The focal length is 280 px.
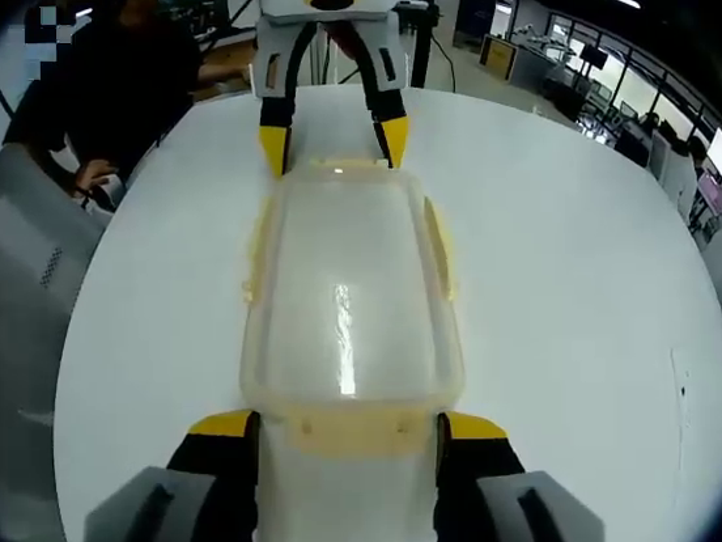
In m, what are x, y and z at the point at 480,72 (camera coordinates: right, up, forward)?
(1.826, 2.976, 3.047)

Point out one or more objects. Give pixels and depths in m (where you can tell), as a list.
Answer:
- round white table [578,272]: 0.181 m
- clear plastic container [345,292]
- person [120,63]

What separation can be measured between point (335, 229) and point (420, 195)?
7.6 centimetres

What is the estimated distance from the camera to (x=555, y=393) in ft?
0.417

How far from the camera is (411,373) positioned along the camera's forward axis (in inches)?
5.25

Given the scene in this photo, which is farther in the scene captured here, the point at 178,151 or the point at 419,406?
the point at 178,151

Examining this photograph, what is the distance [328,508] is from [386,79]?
0.847 feet

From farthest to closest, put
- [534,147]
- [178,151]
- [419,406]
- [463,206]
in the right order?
[534,147]
[178,151]
[463,206]
[419,406]

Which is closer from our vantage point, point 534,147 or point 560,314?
point 560,314

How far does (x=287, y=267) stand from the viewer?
16.4 centimetres

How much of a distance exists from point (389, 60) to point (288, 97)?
0.076 meters

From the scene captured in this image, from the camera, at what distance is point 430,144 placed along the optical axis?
258 mm

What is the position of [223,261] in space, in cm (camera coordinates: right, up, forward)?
(-9.0, 0.7, 16.5)

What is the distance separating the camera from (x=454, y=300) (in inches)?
6.25

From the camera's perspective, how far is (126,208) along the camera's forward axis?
0.193m

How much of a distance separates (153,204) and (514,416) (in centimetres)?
31.9

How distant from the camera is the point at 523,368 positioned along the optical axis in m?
0.137

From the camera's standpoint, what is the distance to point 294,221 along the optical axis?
185 millimetres
